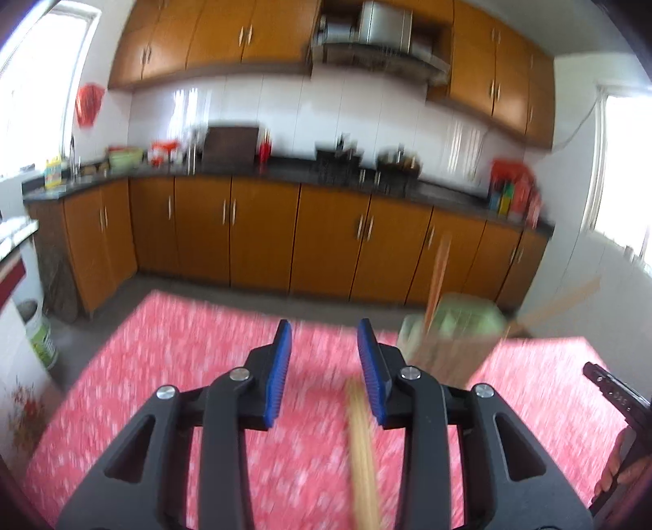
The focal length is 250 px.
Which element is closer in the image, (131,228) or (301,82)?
(131,228)

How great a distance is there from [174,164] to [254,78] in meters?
0.83

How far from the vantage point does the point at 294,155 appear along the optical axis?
1629 mm

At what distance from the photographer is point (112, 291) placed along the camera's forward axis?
1.13 meters

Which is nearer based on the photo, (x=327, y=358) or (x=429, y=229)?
(x=327, y=358)

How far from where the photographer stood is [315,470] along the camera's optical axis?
8.02 inches

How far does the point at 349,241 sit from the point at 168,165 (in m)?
1.29

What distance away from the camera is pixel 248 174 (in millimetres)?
1194

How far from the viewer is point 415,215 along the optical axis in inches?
50.38

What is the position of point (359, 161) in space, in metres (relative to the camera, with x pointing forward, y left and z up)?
(1.371, -0.202, 0.615)

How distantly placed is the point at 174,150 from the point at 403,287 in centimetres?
190.2

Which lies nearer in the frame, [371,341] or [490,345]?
[371,341]

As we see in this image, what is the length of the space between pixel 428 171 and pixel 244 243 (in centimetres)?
140.4

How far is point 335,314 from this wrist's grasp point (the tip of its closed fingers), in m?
1.35

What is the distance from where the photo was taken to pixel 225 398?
63 mm

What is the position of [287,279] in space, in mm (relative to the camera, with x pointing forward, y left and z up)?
(1452, 222, -75)

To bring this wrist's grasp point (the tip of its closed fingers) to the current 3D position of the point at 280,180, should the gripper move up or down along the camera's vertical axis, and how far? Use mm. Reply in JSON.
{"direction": "up", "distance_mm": 464}

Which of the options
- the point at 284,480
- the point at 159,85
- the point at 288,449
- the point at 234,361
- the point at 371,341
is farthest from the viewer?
the point at 159,85

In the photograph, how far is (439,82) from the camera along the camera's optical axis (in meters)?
1.19

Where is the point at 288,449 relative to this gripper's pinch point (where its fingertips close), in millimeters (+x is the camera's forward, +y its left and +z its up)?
(93, 41, -171)

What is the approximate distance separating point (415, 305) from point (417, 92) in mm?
1536

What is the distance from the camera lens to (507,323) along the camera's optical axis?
5.138 ft

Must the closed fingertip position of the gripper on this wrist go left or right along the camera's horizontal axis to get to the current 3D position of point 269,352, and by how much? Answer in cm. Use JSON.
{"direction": "left", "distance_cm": 2.1}

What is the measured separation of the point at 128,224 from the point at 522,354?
6.427 feet

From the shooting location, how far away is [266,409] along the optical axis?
0.06 metres

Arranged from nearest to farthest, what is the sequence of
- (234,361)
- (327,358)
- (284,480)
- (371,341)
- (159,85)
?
(371,341) → (284,480) → (234,361) → (327,358) → (159,85)

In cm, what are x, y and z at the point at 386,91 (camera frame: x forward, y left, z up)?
(142.5, -43.5, 123.4)
